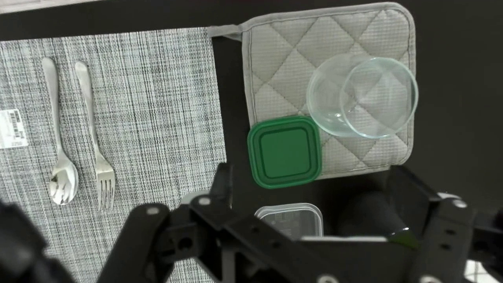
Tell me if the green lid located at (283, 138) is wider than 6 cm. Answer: Yes
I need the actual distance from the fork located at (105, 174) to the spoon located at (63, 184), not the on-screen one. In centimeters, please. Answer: 5.2 cm
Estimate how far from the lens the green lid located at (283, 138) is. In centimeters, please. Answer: 35.1 cm
